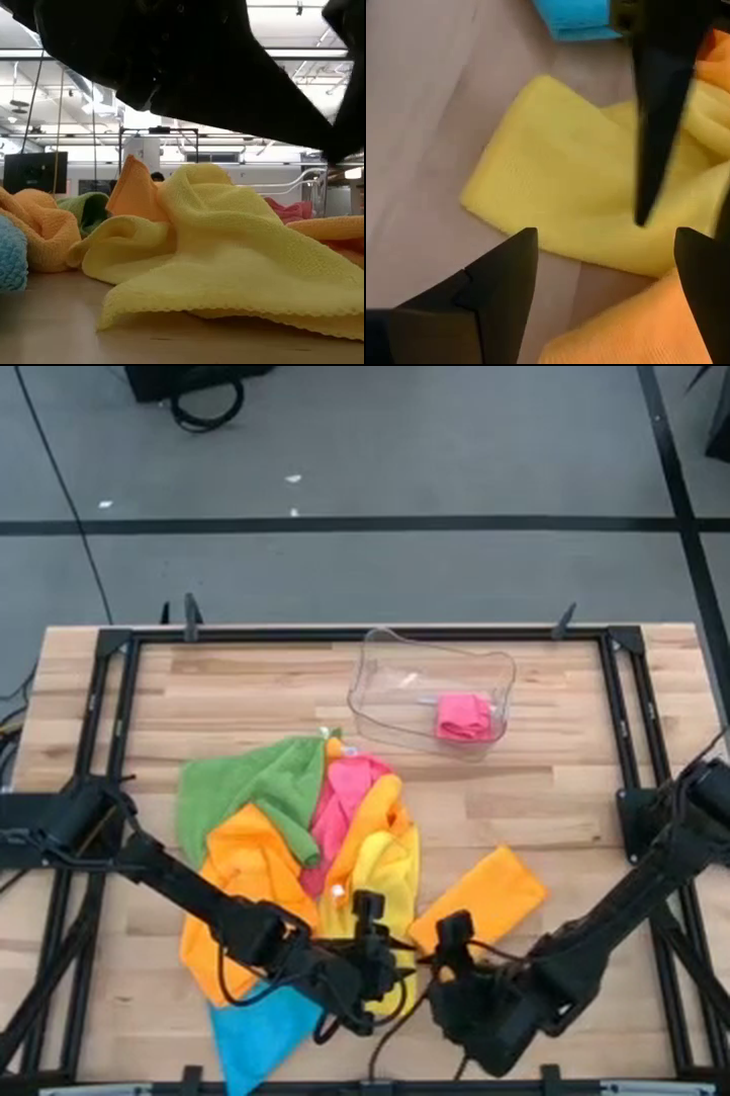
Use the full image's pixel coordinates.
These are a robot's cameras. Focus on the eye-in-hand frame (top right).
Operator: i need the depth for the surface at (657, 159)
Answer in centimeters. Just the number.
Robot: 10
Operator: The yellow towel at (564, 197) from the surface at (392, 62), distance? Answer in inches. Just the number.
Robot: 4
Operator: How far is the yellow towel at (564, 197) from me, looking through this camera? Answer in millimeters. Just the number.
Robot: 169
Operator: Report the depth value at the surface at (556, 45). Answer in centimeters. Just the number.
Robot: 21
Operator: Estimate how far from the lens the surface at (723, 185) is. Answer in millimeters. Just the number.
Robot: 169
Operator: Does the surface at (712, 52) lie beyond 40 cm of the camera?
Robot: No
